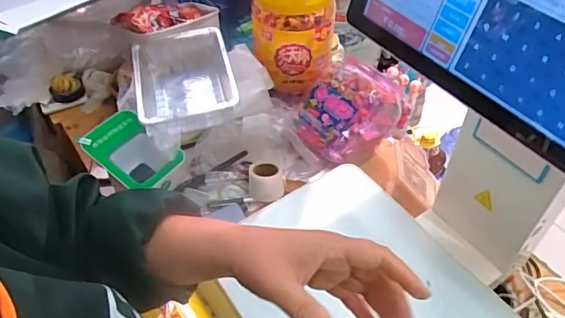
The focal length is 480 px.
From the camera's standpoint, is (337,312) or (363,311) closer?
(363,311)

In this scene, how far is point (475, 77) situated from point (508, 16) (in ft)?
0.185

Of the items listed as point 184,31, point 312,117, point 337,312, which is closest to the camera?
point 337,312

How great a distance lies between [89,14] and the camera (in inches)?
36.15

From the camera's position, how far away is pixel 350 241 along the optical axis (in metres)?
0.373

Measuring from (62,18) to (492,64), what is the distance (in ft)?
2.604

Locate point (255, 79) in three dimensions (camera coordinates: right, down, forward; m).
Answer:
(-0.046, -0.135, 0.815)

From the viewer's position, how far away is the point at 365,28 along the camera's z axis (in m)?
0.516

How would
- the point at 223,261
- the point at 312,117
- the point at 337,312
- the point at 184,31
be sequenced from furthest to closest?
the point at 184,31, the point at 312,117, the point at 337,312, the point at 223,261

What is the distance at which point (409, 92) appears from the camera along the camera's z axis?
66.50 inches

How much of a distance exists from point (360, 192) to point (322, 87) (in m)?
0.204

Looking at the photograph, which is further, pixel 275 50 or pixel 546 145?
pixel 275 50

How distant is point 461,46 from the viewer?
427mm

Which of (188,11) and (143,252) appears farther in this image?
(188,11)

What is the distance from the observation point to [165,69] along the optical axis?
86.6 cm

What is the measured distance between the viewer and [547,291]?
2.222ft

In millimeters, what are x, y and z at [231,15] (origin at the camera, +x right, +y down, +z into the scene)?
(-99, -276, 929)

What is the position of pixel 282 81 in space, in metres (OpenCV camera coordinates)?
(-0.001, -0.138, 0.865)

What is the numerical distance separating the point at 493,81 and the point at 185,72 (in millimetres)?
586

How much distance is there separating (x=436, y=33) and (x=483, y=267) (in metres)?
0.340

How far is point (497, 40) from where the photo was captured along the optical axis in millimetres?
402

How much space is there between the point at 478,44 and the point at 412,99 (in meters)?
1.307

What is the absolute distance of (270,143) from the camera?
2.685 ft
